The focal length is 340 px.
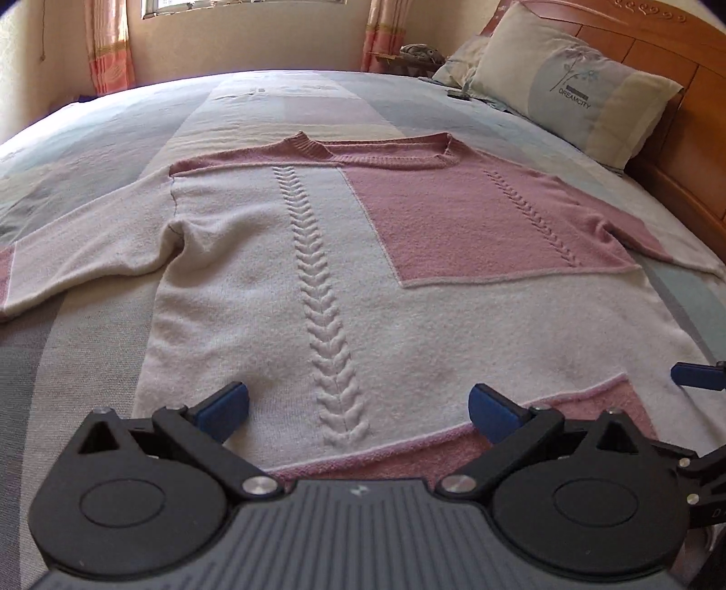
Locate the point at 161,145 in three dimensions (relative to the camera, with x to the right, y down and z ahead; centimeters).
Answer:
(-27.6, -22.3, 37.3)

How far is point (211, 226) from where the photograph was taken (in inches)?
9.00

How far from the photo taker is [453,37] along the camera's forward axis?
66.32 inches

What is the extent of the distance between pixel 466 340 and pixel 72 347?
0.239 m

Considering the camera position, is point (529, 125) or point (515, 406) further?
point (529, 125)

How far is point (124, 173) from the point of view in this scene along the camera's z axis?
31.0 centimetres

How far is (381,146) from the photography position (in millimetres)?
401

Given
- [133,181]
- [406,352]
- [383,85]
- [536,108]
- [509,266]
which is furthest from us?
[383,85]

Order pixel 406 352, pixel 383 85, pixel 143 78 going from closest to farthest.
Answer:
pixel 406 352 → pixel 383 85 → pixel 143 78

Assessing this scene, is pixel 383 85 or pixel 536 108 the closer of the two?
pixel 536 108

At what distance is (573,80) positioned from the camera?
615mm

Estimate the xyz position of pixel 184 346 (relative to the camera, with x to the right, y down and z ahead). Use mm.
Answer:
(-92, 21, 161)

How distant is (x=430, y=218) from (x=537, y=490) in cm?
26.1

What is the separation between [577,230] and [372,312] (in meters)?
0.266

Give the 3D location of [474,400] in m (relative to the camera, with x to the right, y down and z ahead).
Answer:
(0.051, 0.041, 0.139)

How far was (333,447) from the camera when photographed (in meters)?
0.138

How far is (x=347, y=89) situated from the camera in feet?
2.491

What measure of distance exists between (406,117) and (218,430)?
2.010 feet

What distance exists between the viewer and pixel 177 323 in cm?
16.9

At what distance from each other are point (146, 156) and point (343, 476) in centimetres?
43.7

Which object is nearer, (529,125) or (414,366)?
(414,366)

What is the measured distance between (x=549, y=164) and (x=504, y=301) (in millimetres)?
456

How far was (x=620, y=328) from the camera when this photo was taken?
0.701ft
